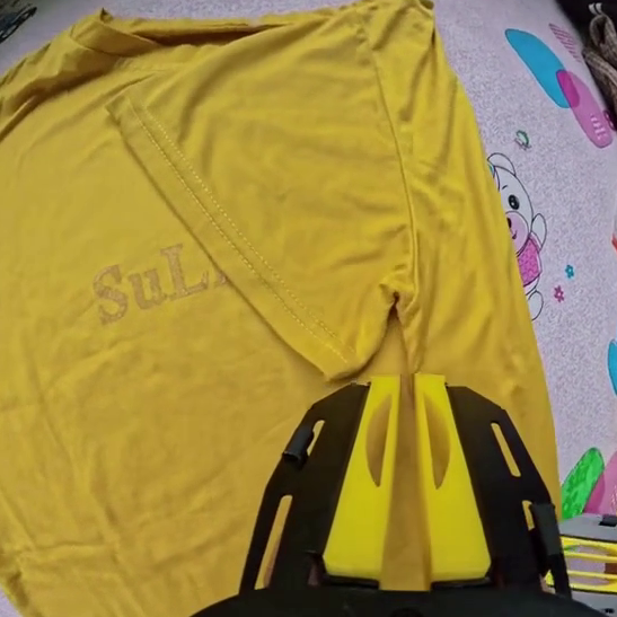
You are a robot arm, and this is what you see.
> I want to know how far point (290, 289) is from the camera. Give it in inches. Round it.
8 in
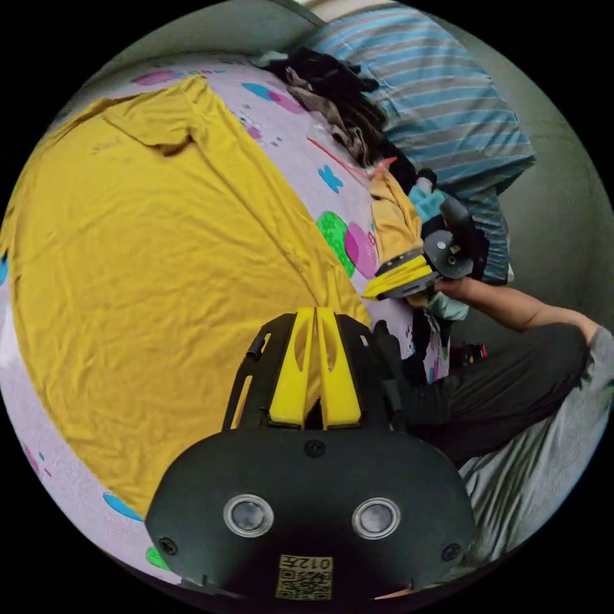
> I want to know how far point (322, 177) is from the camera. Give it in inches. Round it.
17 in
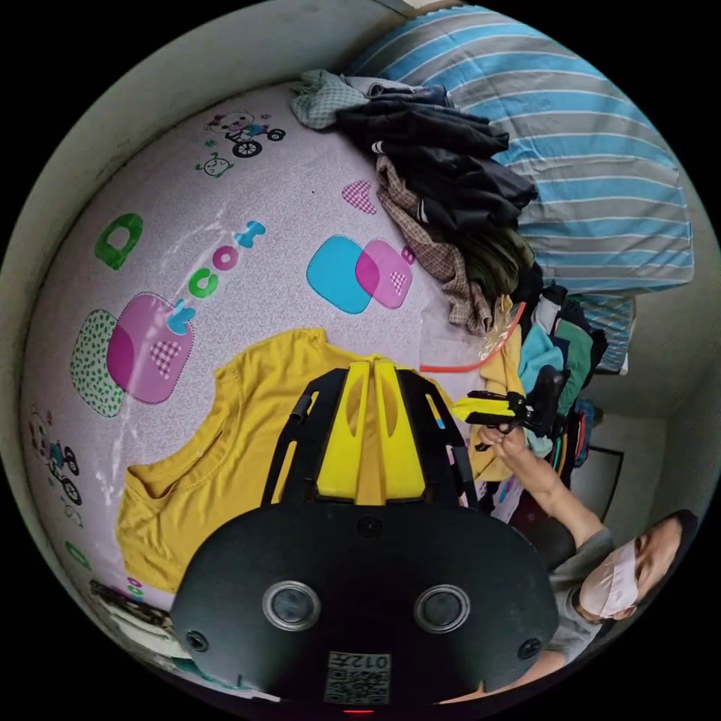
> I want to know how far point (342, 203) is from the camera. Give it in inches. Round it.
16 in
